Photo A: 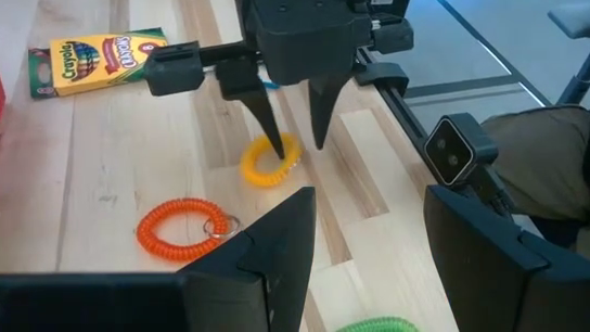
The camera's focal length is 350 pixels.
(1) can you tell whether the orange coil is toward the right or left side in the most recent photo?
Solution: left
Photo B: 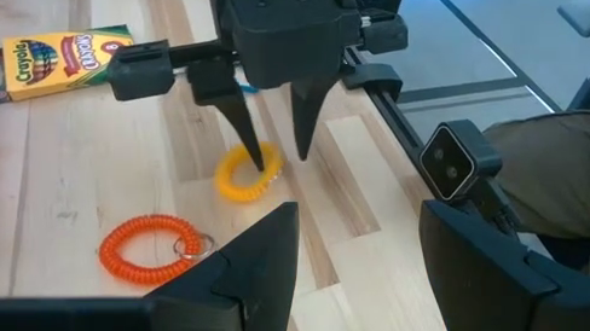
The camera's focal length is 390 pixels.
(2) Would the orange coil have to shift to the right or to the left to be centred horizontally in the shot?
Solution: right
